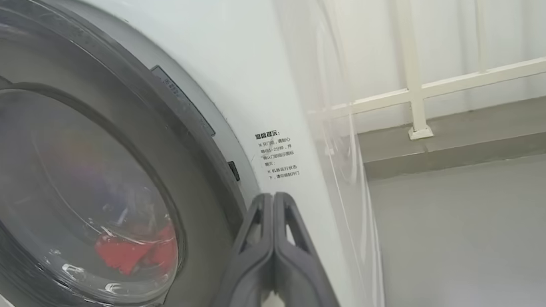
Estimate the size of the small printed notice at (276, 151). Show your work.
Physical size ≈ 4.6 cm
Opposite edges: (271, 130), (283, 178)
Size in the image = sqrt((283 - 271)^2 + (178 - 130)^2) = 49 px
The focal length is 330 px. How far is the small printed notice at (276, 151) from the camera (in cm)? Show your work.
Depth = focal length * physical size / size in the image = 330 * 4.6 / 49 = 31.0 cm
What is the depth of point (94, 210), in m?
0.498
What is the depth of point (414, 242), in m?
0.838
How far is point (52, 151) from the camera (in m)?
0.443
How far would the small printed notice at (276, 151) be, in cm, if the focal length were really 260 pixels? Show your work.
Depth = focal length * physical size / size in the image = 260 * 4.6 / 49 = 24.4 cm
